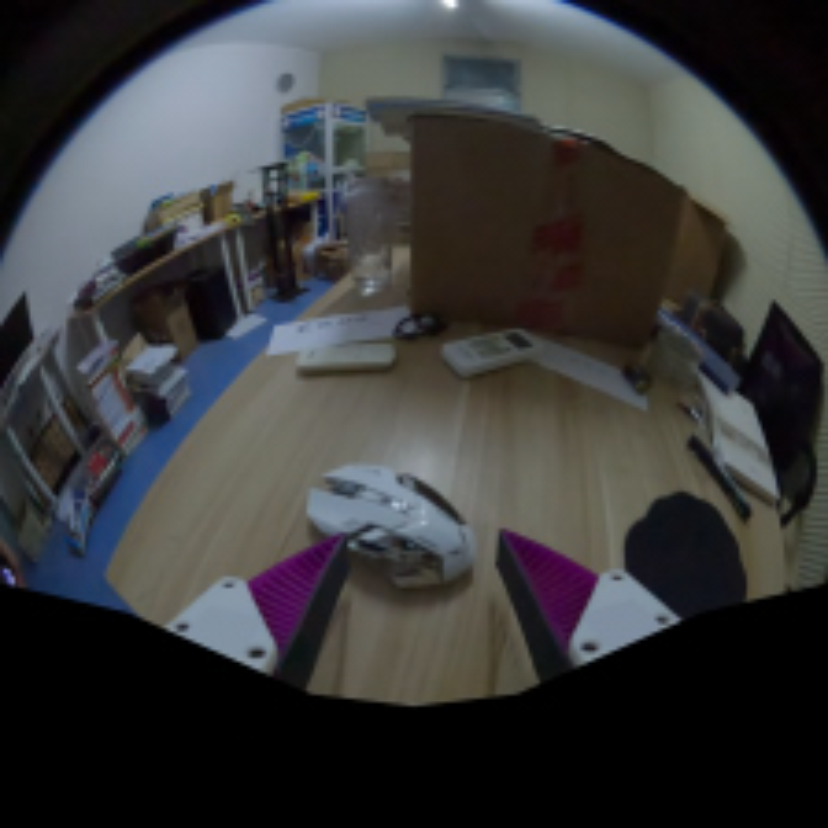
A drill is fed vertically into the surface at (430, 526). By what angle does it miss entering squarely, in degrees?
15
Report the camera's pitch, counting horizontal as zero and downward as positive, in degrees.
43
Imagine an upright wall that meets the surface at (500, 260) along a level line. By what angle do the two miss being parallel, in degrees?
2
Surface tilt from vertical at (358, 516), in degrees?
71
